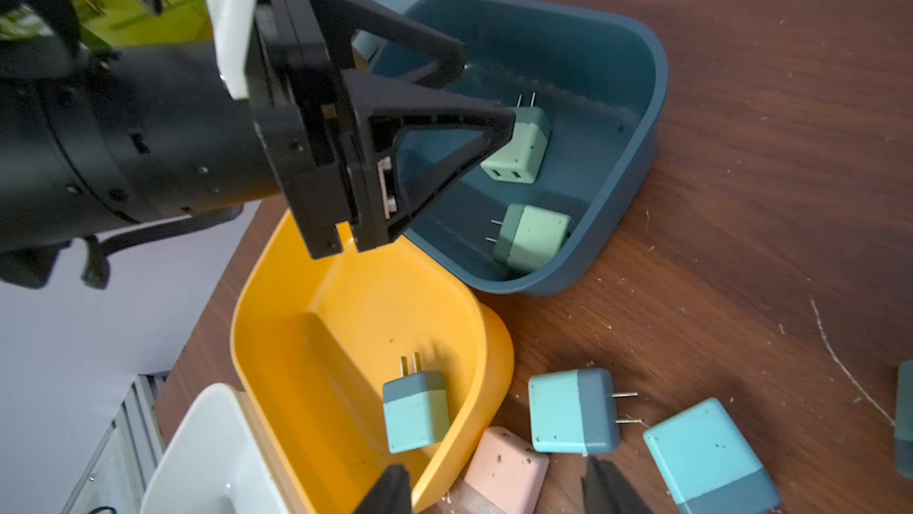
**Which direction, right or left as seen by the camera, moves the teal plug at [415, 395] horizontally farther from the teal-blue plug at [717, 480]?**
Left.

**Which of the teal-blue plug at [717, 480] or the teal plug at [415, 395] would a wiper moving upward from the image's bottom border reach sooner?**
The teal-blue plug.

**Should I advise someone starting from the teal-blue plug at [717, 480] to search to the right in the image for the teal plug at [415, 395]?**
No.

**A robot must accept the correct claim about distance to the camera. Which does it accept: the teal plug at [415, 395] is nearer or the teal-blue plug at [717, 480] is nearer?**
The teal-blue plug is nearer.

